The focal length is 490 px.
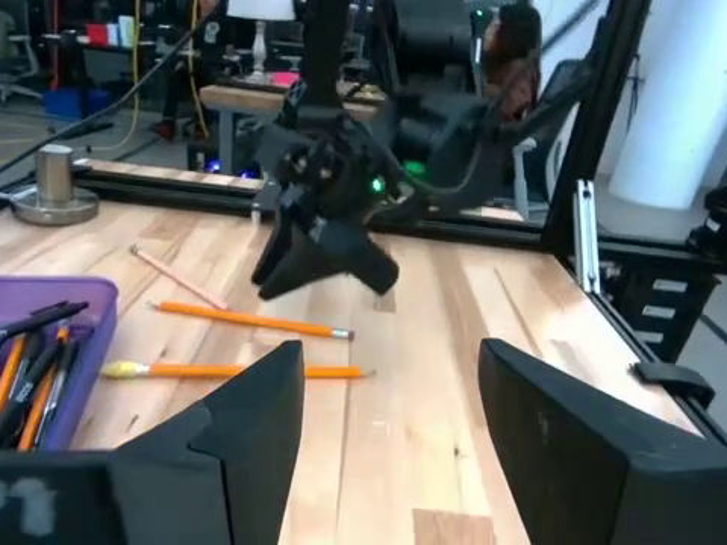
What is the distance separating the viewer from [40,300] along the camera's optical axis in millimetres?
388

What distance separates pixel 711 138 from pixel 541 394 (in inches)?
191.19

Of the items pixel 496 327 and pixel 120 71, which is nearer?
pixel 496 327

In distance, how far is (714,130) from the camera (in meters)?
3.910

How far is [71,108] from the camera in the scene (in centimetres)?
404.6

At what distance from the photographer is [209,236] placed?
1.989 ft

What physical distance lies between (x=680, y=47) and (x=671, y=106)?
1.383 ft

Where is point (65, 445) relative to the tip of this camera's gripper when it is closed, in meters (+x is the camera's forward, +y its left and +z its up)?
(0.166, 0.179, -0.080)

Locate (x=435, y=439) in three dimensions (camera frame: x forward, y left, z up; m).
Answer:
(0.343, -0.050, -0.117)

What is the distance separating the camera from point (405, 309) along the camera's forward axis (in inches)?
19.94

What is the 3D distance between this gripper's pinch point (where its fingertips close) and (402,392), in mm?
287

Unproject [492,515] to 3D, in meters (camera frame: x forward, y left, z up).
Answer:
(0.292, -0.077, -0.145)

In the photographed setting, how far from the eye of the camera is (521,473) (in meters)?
0.086

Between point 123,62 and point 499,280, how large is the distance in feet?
13.985

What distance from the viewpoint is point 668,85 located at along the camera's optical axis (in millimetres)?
3848

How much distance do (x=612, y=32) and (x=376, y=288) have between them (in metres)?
0.464

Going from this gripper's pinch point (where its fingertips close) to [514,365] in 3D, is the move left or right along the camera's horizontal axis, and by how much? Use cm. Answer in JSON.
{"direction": "right", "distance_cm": 2.0}

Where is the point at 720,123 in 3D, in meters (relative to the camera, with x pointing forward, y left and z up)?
(3.898, -2.800, 1.171)

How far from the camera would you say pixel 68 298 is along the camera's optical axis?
0.392 meters

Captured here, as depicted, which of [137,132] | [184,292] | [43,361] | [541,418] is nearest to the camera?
[541,418]

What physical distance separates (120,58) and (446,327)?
4.342 metres

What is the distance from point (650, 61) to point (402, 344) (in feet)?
14.676

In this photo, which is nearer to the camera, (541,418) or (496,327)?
(541,418)

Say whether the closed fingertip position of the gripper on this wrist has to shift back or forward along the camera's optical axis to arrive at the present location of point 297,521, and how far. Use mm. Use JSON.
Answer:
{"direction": "forward", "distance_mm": 161}

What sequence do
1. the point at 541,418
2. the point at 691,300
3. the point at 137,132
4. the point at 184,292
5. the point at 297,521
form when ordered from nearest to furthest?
the point at 541,418 < the point at 297,521 < the point at 184,292 < the point at 691,300 < the point at 137,132

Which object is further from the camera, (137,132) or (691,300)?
(137,132)

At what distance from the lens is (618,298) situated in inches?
28.56
